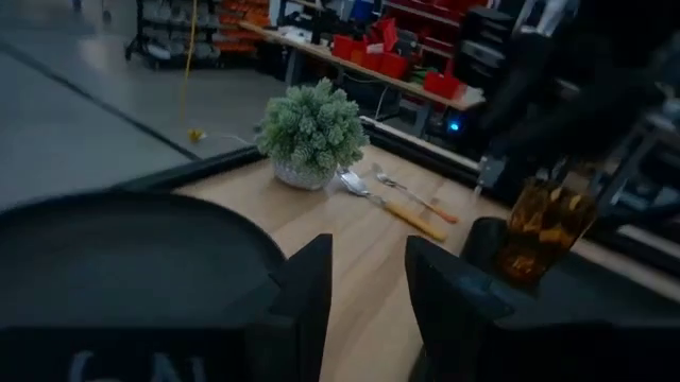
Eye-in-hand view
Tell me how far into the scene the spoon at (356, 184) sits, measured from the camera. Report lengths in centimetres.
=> 53.0 centimetres
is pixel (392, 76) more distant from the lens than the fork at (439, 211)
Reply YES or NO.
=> YES
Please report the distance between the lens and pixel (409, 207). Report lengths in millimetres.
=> 534 millimetres
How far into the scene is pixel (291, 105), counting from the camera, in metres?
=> 0.418 metres
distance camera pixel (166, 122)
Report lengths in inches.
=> 101.9 inches
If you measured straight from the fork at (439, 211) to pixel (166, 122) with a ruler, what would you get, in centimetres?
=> 259.4 centimetres
